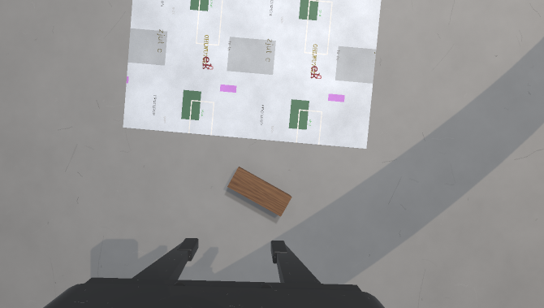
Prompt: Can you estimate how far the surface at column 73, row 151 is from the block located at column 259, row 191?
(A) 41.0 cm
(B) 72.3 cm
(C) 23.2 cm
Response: (C) 23.2 cm

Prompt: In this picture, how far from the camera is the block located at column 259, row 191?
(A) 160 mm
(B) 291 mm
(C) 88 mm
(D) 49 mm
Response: (B) 291 mm

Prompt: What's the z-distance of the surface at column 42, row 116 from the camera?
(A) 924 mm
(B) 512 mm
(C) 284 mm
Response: (C) 284 mm

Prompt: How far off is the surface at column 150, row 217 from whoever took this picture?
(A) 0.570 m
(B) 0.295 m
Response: (B) 0.295 m

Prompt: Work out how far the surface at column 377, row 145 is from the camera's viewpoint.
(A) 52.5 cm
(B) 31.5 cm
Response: (B) 31.5 cm

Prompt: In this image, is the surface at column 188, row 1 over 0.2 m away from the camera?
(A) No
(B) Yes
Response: (B) Yes

